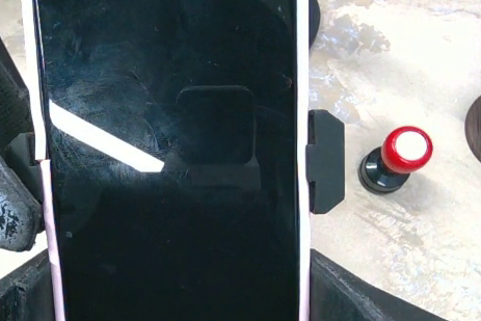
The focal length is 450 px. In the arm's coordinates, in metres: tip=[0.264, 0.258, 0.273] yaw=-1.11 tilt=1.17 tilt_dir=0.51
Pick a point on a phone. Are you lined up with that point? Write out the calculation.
Phone: pixel (175, 193)
Where the gripper would land if lowered vertically: (182, 257)
Gap right in the picture: about 0.001 m
Gap up in the picture: about 0.014 m
Picture right, in the arm's axes = (cos(yaw), sin(yaw)) = (cos(-1.11), sin(-1.11)) = (0.445, -0.896)
Picture up, in the arm's axes = (-sin(yaw), cos(yaw)) = (0.896, 0.445)
Move = gap right * picture right + gap up * picture up = 0.001 * (0.445, -0.896) + 0.014 * (0.896, 0.445) = (0.013, 0.005) m
Target = tip + move = (0.264, 0.258) + (0.013, 0.005) = (0.277, 0.263) m
Distance to move = sqrt(0.013^2 + 0.005^2) = 0.014 m
Lined up (within 0.02 m)? 0.014 < 0.02, so yes
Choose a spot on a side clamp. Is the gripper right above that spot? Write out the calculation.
Side clamp: pixel (325, 162)
Where the gripper would land if lowered vertically: (182, 257)
Gap right in the picture: about 0.042 m
Gap up in the picture: about 0.020 m
Picture right, in the arm's axes = (cos(yaw), sin(yaw)) = (cos(-1.11), sin(-1.11)) = (0.445, -0.896)
Picture up, in the arm's axes = (-sin(yaw), cos(yaw)) = (0.896, 0.445)
Move = gap right * picture right + gap up * picture up = 0.042 * (0.445, -0.896) + 0.020 * (0.896, 0.445) = (0.037, -0.029) m
Target = tip + move = (0.264, 0.258) + (0.037, -0.029) = (0.301, 0.229) m
Distance to move = sqrt(0.037^2 + (-0.029)^2) = 0.047 m
Lined up (within 0.02 m)? 0.047 >= 0.02, so no
